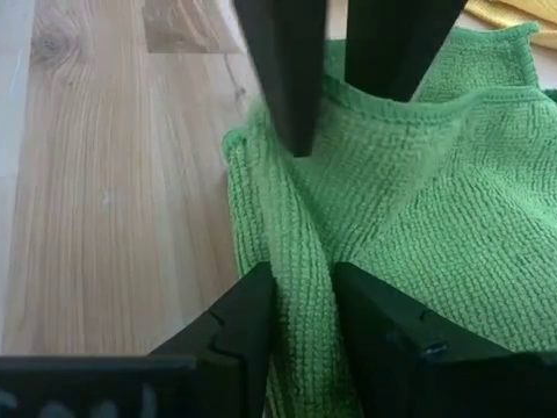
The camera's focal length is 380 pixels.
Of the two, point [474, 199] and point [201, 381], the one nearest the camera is point [201, 381].
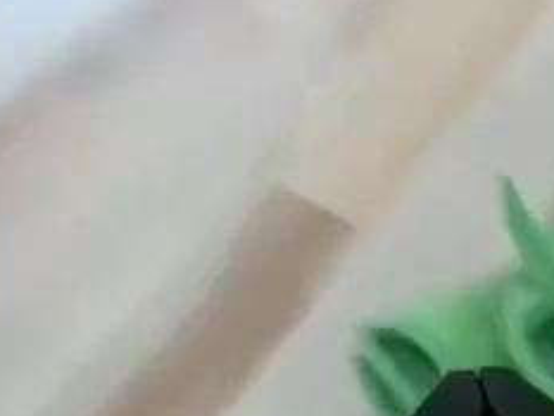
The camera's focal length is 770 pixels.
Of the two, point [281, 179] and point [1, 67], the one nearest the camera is point [281, 179].
